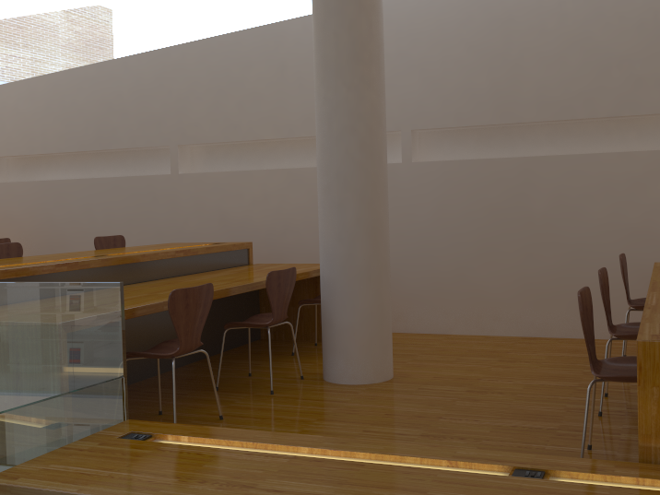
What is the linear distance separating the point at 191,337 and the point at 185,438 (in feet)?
3.18

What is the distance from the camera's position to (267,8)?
23.3 ft

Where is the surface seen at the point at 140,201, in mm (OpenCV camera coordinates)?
(-1753, -427, 7577)

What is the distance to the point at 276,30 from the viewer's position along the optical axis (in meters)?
6.95

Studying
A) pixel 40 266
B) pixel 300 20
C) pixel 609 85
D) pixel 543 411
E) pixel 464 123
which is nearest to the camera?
pixel 543 411

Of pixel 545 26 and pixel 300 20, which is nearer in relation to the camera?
pixel 545 26

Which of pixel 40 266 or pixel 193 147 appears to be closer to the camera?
pixel 40 266

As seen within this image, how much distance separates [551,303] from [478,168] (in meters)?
1.18

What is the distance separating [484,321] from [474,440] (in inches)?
113

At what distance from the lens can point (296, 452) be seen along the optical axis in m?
2.82

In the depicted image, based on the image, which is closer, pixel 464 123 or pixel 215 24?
pixel 464 123

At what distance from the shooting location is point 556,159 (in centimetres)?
612

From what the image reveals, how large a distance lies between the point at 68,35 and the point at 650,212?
5.57 m

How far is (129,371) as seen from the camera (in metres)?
5.00

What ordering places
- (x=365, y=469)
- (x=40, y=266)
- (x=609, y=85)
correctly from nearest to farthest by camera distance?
(x=365, y=469) → (x=40, y=266) → (x=609, y=85)

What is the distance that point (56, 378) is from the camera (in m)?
3.36

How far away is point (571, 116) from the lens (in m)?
6.06

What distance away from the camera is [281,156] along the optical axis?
7.24 meters

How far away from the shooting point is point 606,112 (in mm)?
5961

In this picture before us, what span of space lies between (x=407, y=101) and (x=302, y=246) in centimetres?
151

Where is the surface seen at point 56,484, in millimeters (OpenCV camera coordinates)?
(-830, 719, 2504)

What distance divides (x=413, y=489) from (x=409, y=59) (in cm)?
472

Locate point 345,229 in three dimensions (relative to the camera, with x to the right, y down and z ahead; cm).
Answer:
(9, -10, 476)
